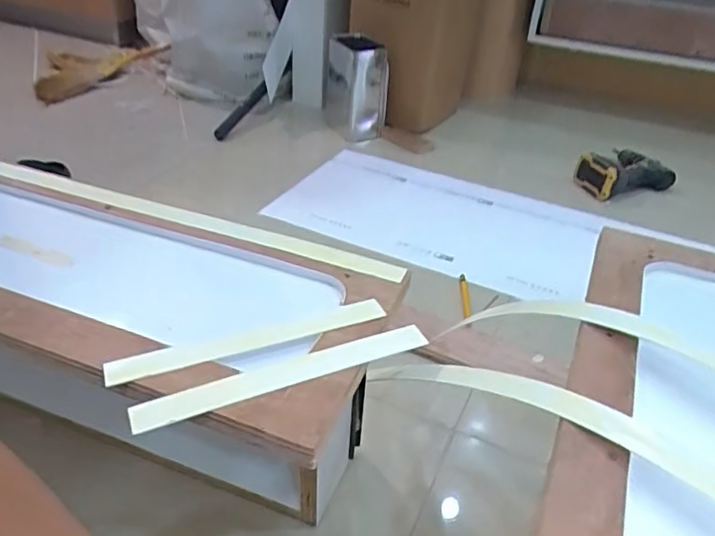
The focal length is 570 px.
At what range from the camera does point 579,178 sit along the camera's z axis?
1327mm

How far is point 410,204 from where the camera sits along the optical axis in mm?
1358

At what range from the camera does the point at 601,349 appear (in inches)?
19.58

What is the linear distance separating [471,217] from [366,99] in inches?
16.22

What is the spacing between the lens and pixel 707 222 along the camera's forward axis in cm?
131.0

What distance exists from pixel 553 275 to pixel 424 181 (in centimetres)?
37.2

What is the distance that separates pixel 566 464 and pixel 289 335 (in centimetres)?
24.1

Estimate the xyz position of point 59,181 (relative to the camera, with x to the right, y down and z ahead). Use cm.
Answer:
(-36.3, -10.6, 69.7)

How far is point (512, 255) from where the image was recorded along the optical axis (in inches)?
52.91

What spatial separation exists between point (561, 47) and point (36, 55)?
1700 mm

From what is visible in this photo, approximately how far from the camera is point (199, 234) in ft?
2.03

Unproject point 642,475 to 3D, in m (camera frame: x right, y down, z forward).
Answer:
(0.197, 0.143, 0.394)

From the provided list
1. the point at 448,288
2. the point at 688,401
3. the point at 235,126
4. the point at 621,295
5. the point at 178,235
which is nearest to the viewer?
the point at 688,401

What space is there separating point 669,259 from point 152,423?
532 mm

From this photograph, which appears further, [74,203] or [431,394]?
[431,394]

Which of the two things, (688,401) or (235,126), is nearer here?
(688,401)

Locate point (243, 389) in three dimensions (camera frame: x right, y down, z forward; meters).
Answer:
(-0.090, 0.096, 0.451)

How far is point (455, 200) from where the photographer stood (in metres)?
1.32

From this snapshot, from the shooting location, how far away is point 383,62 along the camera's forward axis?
1371mm

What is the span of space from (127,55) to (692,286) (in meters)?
1.96

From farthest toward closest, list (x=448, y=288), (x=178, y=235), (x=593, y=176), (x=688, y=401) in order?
1. (x=593, y=176)
2. (x=448, y=288)
3. (x=178, y=235)
4. (x=688, y=401)

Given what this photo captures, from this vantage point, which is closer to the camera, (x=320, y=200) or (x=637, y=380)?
(x=637, y=380)

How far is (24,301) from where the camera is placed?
51.9 centimetres
